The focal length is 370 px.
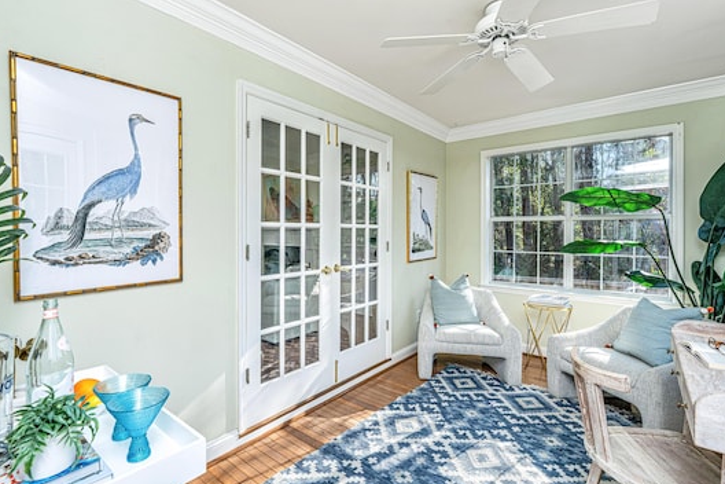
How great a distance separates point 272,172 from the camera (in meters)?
2.46

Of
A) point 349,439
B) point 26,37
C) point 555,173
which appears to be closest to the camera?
point 26,37

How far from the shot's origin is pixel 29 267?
145 cm

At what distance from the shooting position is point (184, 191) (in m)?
1.98

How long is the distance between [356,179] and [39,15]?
2.20 metres

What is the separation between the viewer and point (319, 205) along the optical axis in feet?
9.32

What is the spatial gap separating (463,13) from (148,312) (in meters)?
2.37

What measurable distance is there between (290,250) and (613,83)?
302 centimetres

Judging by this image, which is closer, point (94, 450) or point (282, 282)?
point (94, 450)

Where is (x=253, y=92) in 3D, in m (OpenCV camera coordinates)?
(-0.70, -0.94, 2.30)

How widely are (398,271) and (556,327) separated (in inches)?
66.6

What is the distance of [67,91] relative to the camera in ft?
5.03

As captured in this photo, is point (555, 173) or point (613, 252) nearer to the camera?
point (613, 252)

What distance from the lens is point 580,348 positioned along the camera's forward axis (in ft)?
9.66

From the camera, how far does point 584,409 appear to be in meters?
1.59

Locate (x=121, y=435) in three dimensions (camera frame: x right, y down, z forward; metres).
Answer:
(-0.68, 0.54, 1.02)

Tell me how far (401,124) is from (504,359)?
2.41 metres

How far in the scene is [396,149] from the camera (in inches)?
146

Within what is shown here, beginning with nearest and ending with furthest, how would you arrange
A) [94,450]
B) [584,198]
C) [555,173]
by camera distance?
[94,450]
[584,198]
[555,173]

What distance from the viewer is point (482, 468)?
83.8 inches

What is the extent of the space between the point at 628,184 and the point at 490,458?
2.91 meters

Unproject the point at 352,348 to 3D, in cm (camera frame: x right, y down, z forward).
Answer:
(-10, 93, 324)
